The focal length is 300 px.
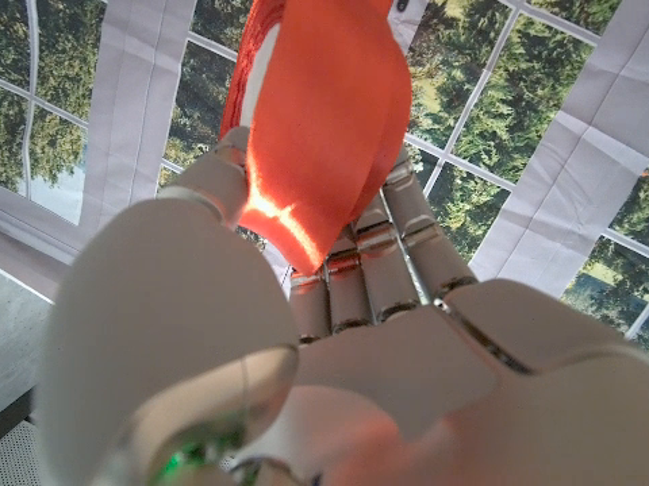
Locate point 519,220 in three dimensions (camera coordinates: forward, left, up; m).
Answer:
(0.499, -0.308, 0.032)

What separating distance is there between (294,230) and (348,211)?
0.02 meters

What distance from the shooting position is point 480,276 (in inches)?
20.62

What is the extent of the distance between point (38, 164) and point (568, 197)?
3.147 ft

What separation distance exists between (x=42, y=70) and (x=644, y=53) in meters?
0.95

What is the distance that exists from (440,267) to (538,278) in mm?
513

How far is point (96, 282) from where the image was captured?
0.165 feet

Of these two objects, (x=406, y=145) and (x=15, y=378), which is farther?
(x=15, y=378)

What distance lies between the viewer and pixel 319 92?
0.297 ft

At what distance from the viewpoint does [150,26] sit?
1.600ft

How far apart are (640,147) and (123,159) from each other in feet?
2.75

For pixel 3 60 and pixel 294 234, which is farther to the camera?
pixel 3 60

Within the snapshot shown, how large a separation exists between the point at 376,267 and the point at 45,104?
2.424 ft

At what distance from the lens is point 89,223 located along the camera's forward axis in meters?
0.60

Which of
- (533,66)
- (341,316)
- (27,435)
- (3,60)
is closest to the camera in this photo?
(341,316)

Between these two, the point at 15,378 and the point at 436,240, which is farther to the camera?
the point at 15,378

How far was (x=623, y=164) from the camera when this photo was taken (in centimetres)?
47.3

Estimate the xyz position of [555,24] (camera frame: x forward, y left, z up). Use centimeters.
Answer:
(44.0, -31.3, 27.4)

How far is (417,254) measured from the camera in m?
0.11

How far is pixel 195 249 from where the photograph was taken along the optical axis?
59mm

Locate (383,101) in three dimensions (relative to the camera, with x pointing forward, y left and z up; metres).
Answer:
(0.098, -0.018, 0.041)

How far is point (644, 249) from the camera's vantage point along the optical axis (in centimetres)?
49.5

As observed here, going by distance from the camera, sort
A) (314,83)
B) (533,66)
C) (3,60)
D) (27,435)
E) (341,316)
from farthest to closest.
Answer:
(27,435) → (3,60) → (533,66) → (341,316) → (314,83)
